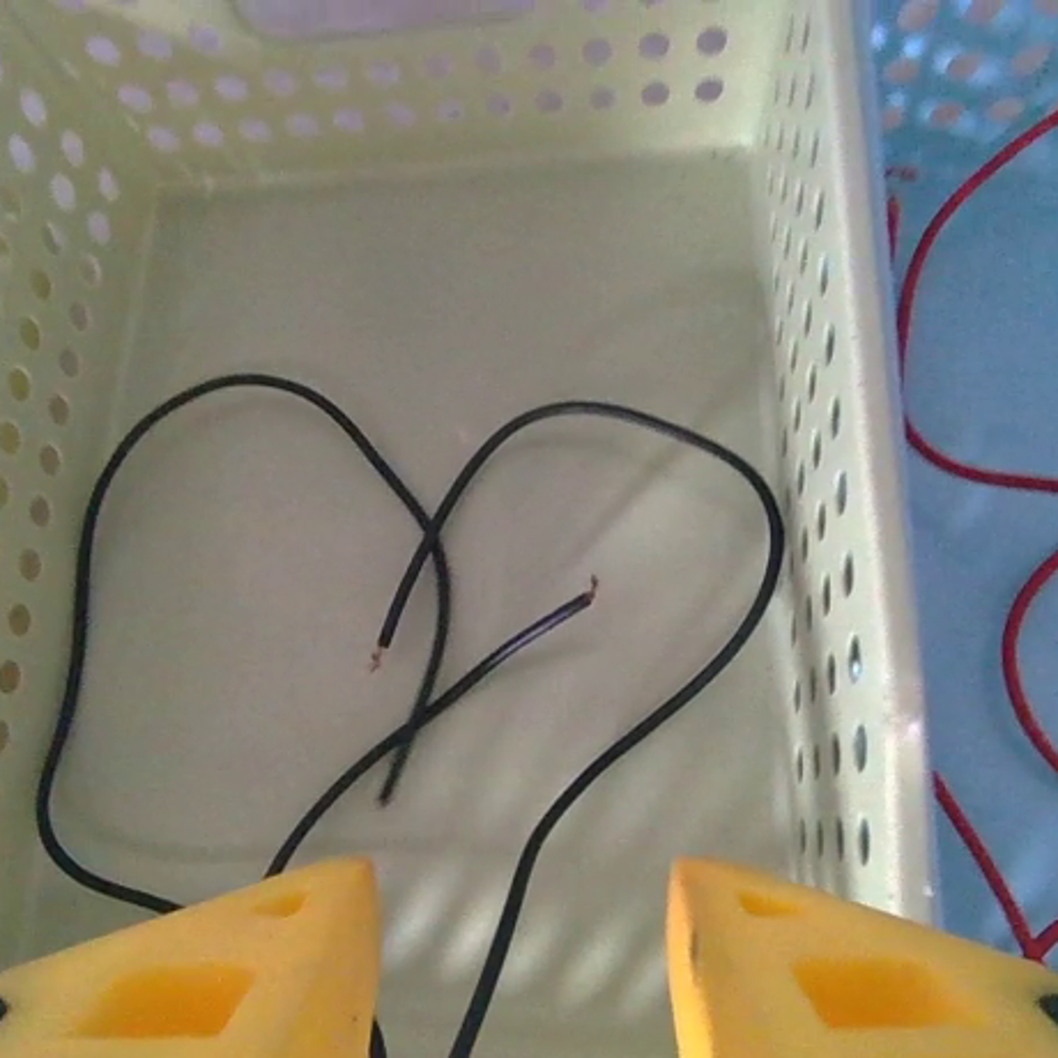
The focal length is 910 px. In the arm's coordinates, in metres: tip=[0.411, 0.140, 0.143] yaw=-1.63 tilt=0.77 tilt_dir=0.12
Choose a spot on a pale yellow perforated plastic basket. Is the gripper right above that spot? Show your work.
Pale yellow perforated plastic basket: at (106, 205)
Going straight down, the gripper lands at: (611, 873)
Offset right in the picture ~ -0.141 m
Offset up in the picture ~ 0.190 m
Picture right, in the arm's axes = (cos(yaw), sin(yaw)) = (cos(-1.63), sin(-1.63)) = (-0.059, -0.998)
Picture up, in the arm's axes = (-sin(yaw), cos(yaw)) = (0.998, -0.059)
Move = offset right * picture right + offset up * picture up = -0.141 * (-0.059, -0.998) + 0.190 * (0.998, -0.059) = (0.198, 0.130) m
Goal = tip + move = (0.411, 0.140) + (0.198, 0.130) = (0.609, 0.270) m
Distance to move = sqrt(0.198**2 + 0.130**2) = 0.237 m
Lined up (within 0.02 m)? 0.237 >= 0.02, so no
